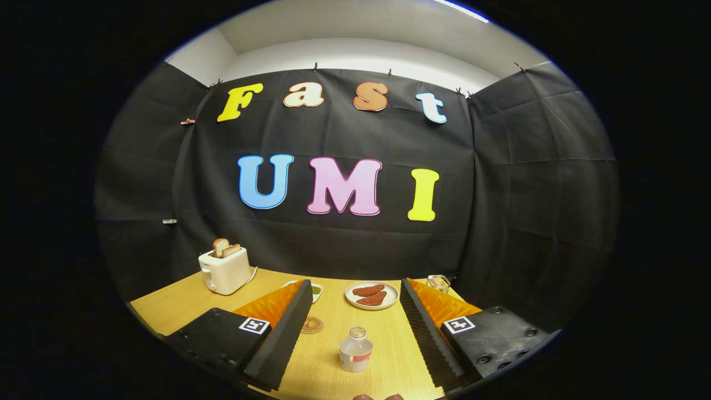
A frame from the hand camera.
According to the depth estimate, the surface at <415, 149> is 0.904 m from the camera.
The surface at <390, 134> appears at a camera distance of 0.892 m.
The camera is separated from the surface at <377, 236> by 0.873 m.
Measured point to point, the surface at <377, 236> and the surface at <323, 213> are 0.291 m apart.
